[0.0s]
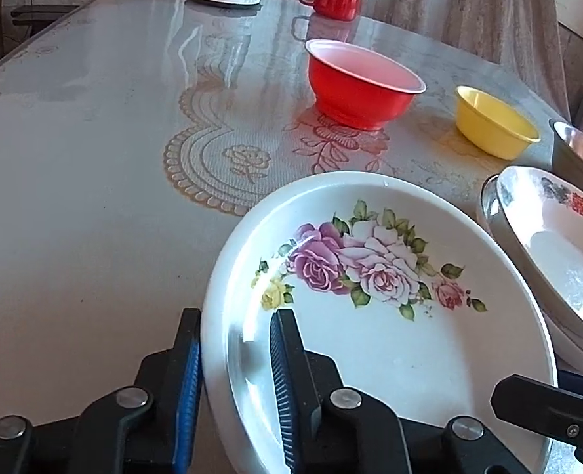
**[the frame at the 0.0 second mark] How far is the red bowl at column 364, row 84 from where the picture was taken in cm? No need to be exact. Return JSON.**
{"value_cm": 30}

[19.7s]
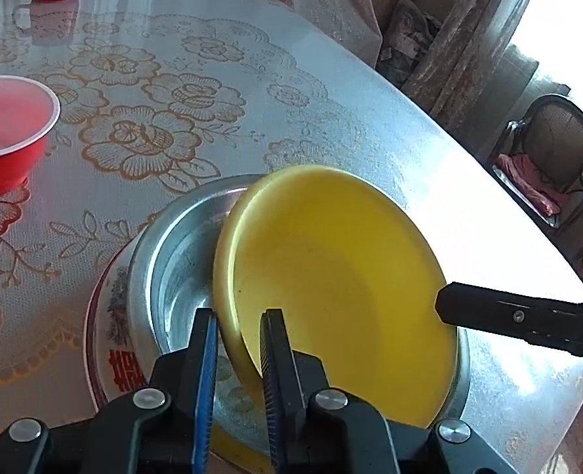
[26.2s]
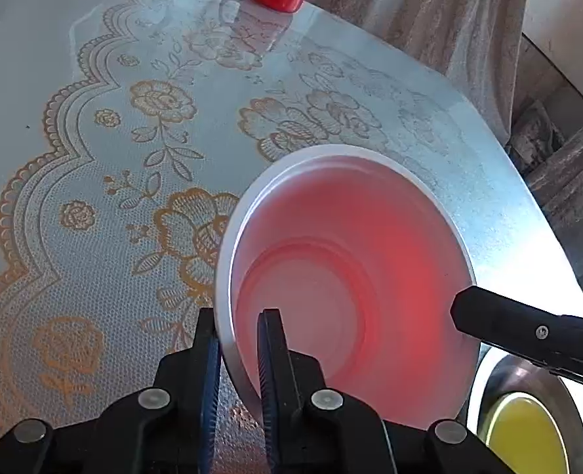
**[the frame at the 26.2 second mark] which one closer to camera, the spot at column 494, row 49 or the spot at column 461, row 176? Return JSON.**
{"value": "spot at column 461, row 176"}

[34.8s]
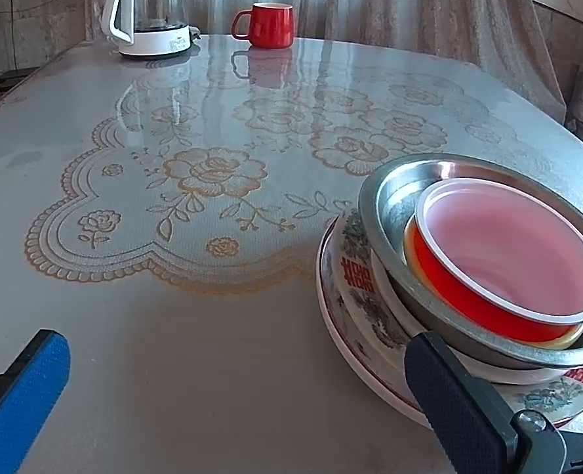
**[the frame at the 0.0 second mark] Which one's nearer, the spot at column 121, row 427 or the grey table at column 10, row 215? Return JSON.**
{"value": "spot at column 121, row 427"}

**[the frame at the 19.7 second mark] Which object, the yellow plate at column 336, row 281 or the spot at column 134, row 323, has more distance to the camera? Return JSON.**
{"value": "yellow plate at column 336, row 281"}

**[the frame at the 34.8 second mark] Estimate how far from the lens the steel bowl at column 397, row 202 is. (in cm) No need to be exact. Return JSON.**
{"value_cm": 23}

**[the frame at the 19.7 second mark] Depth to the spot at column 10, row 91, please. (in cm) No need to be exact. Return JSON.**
{"value_cm": 24}

